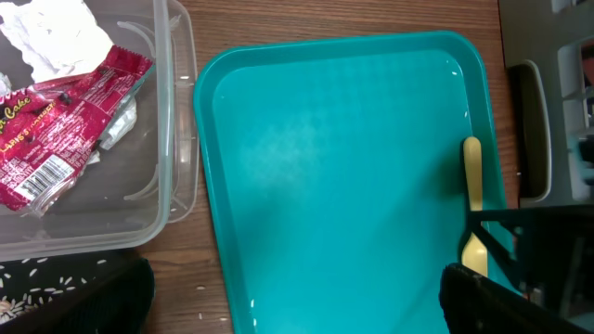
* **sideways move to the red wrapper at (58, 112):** left by 16.0 cm
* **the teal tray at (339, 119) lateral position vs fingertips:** right by 4.0 cm
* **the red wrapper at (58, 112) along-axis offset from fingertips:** 12.5 cm
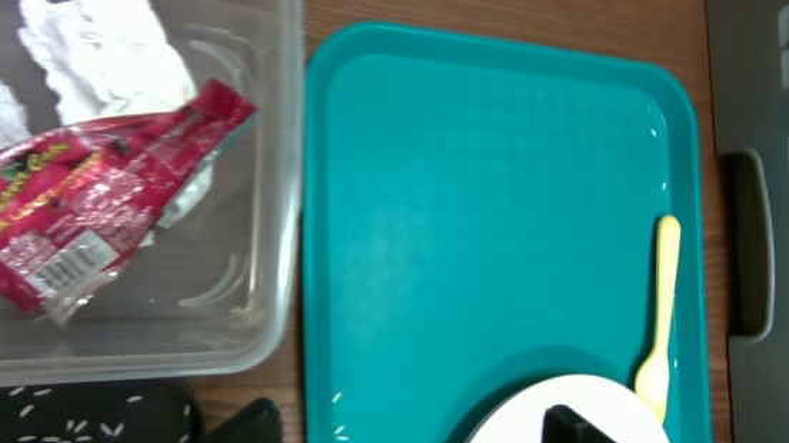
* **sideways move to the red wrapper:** left by 15.4 cm
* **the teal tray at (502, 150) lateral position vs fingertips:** right by 6.2 cm
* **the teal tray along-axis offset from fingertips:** 24.9 cm
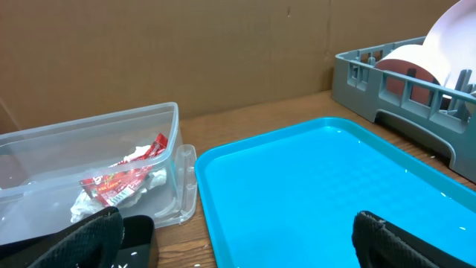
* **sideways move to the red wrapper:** left by 14.7 cm
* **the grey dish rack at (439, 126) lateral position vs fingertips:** right by 28.5 cm
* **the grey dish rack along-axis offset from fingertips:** 24.1 cm
